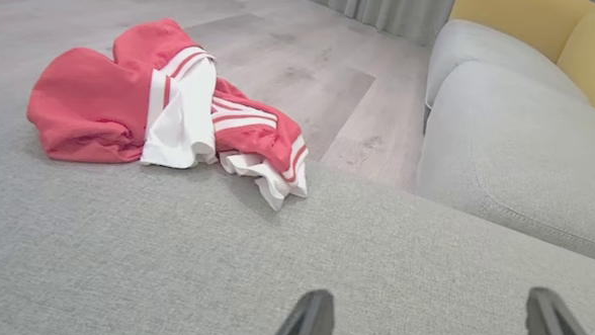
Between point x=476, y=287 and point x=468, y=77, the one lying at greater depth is point x=468, y=77.
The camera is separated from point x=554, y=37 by 2.55 metres.
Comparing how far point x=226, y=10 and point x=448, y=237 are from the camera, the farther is point x=226, y=10.
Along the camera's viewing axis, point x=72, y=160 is 0.38 metres out.
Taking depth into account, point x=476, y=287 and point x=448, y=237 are 0.07 metres apart.
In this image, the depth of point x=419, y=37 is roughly 3.66 metres.
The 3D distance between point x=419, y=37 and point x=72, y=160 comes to 3.55 metres.
